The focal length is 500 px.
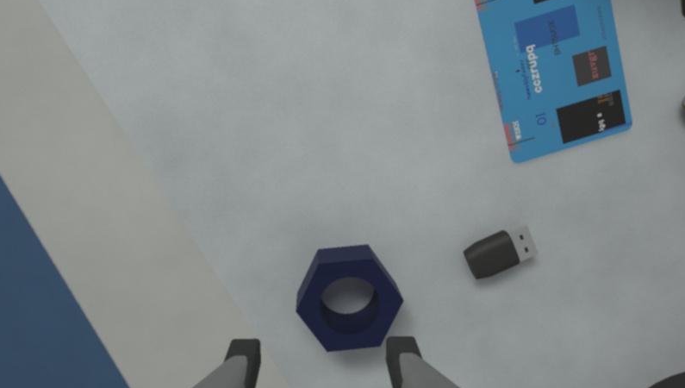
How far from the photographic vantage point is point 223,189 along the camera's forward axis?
212 mm

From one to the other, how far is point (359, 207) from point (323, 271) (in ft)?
0.11

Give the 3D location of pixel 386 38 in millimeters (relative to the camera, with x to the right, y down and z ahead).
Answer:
(18, -63, 205)

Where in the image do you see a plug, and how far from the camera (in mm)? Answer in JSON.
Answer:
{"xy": [500, 252], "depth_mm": 214}

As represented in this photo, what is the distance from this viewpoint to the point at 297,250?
219 millimetres

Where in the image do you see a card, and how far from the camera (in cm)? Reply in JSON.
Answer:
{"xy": [553, 67], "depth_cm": 21.0}

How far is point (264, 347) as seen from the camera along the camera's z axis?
22.7cm

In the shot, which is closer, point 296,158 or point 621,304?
point 296,158

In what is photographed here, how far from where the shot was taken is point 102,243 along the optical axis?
21.5 centimetres

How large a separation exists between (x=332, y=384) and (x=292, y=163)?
10.5 cm

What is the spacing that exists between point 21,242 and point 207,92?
3.678 ft

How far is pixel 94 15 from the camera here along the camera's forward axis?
0.20 metres

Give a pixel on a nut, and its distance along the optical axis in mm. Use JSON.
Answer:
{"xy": [360, 322], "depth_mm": 215}

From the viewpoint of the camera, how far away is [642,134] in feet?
0.72

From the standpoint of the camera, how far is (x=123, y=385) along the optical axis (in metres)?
1.18

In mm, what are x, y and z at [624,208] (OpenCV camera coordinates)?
(125, 6, 224)

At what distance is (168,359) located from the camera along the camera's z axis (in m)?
0.23

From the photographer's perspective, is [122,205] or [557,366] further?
[557,366]

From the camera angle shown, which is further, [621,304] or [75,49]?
[621,304]

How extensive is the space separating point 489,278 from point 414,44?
10.9 cm
